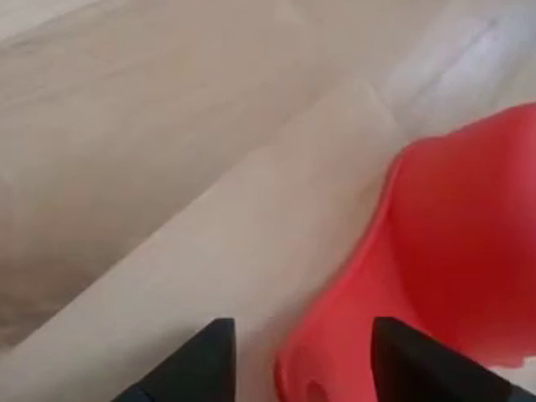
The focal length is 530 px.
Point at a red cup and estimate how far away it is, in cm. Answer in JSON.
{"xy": [504, 258], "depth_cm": 12.0}
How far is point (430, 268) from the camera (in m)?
0.133
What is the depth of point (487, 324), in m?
0.130
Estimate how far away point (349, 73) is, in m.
0.144
